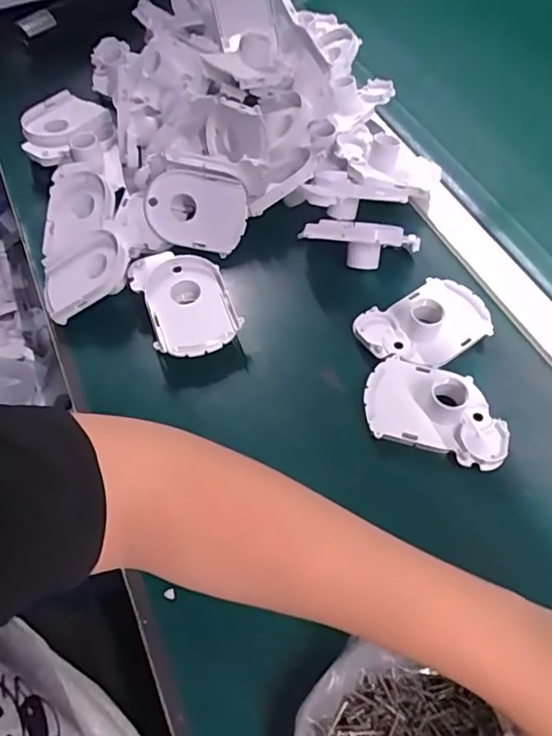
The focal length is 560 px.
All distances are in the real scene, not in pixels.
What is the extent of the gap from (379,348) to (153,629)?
25.0cm

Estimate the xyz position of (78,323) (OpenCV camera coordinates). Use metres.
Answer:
(-0.164, -0.037, 0.464)

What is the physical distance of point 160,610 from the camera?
1.139 feet

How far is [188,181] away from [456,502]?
1.089 ft

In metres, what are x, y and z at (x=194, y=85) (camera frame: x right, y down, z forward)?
(-0.076, -0.261, 0.517)

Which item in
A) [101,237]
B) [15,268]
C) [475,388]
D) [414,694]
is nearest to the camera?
[414,694]

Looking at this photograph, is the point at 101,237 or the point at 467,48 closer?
the point at 101,237

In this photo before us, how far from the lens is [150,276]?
1.496 ft

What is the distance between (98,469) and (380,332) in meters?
0.254

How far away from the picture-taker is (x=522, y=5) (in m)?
1.286

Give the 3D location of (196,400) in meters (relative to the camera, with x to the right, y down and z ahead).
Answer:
(-0.061, 0.025, 0.429)

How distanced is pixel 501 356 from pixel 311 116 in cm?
26.9

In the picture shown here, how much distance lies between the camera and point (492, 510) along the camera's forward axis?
1.208 feet

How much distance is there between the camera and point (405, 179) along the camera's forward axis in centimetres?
52.3

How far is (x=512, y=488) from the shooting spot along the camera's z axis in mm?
380

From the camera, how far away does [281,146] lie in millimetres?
515

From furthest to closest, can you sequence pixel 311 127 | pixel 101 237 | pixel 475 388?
1. pixel 311 127
2. pixel 101 237
3. pixel 475 388

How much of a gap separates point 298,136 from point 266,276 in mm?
136

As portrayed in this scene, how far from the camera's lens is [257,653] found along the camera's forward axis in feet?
1.104

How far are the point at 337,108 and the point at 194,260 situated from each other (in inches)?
9.10

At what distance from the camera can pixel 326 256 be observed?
48.9 cm

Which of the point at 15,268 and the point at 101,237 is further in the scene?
the point at 15,268

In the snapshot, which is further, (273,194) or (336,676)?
(273,194)
